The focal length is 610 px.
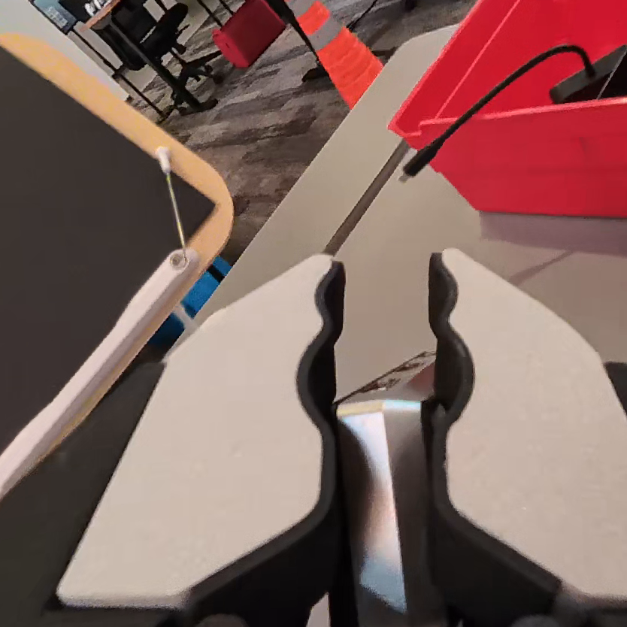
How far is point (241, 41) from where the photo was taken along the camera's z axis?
431.5 cm

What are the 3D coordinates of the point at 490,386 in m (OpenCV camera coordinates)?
(0.027, 0.011, 0.087)

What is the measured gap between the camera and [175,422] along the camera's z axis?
8.6 centimetres

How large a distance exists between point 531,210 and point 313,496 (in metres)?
0.386

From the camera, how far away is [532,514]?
68 mm

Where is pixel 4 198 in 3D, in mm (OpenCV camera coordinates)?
(-210, -82, 458)

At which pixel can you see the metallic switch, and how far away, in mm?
[388,522], 85 mm

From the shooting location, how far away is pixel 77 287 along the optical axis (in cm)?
45.1

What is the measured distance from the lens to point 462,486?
0.073 m

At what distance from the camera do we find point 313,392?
0.328 feet

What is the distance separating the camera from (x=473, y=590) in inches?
2.73

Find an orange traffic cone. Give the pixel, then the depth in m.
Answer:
[329,37], 1.941 m

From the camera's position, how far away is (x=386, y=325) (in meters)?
0.464
